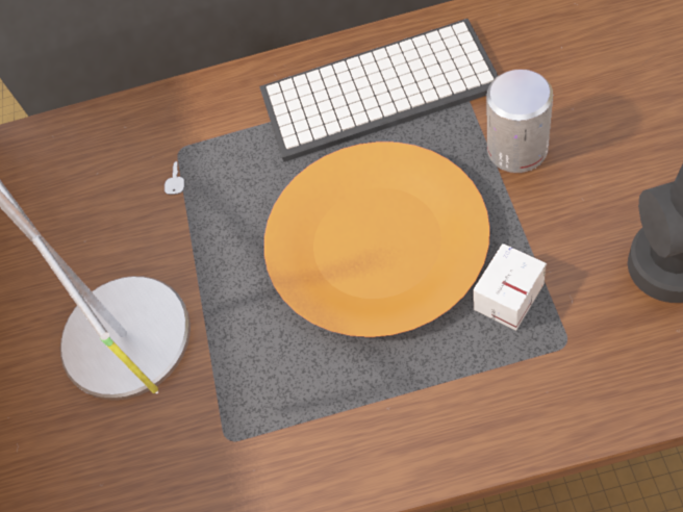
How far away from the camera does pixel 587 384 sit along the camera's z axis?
2.908 ft

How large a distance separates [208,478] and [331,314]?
22.2 centimetres

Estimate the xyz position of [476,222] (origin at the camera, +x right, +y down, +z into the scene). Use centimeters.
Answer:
(15.8, -4.0, 98.3)

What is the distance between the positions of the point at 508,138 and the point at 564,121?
0.418 feet

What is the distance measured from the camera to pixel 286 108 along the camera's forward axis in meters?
1.12

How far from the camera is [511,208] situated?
3.304 ft

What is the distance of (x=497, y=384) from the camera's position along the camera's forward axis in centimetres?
90.2

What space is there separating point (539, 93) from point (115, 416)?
60.3 centimetres

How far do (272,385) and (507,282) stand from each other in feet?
0.93

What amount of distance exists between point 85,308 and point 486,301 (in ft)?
1.38

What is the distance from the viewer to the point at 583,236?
38.34 inches

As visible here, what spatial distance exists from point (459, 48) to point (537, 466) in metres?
0.56

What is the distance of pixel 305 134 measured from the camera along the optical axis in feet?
3.58

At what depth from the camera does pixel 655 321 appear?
0.91 meters

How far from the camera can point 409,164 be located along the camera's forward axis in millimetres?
1043

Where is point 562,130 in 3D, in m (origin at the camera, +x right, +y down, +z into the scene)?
(0.277, -0.157, 1.052)

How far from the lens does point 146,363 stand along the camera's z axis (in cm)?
96.4

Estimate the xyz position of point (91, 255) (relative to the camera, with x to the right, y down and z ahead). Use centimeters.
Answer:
(-31.7, -0.1, 106.9)
